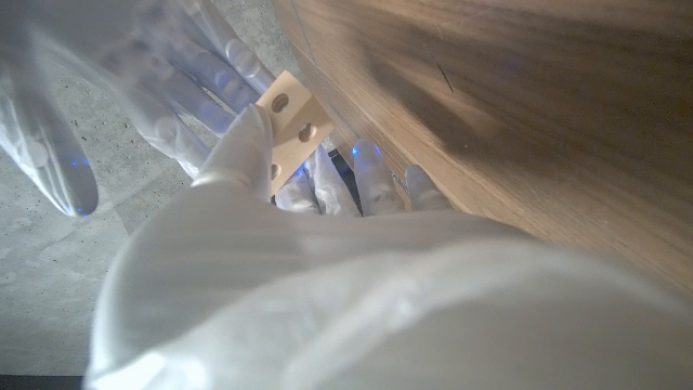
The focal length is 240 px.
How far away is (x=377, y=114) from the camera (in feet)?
1.026

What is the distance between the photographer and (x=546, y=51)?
0.327 ft

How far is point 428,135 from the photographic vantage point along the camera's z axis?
22.4 cm

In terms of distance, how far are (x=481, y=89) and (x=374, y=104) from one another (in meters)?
0.179

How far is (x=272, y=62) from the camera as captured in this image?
67.0 cm

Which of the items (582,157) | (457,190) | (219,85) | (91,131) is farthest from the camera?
(91,131)

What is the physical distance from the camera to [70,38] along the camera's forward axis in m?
0.131

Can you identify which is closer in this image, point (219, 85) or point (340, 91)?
point (219, 85)

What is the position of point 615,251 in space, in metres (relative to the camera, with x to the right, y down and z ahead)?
(0.132, 0.022, 0.116)

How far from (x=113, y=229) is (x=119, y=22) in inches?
34.60

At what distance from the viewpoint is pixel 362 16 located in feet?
0.732

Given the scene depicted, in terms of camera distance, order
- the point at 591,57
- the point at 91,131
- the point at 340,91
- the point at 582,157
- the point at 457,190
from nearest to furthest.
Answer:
the point at 591,57 < the point at 582,157 < the point at 457,190 < the point at 340,91 < the point at 91,131

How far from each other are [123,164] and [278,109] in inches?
30.84

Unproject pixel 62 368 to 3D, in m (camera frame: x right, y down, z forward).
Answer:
(-1.212, 0.669, 1.049)

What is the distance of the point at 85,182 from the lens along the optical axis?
0.129 metres

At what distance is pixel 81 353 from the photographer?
104.5 cm

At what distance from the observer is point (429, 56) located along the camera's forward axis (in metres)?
0.168

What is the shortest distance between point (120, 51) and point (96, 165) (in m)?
0.715

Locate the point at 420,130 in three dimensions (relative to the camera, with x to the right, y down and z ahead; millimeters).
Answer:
(76, -63, 231)

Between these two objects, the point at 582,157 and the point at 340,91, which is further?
the point at 340,91

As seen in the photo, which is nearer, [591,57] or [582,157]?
[591,57]

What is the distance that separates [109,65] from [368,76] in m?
0.225

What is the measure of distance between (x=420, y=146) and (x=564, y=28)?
0.159m
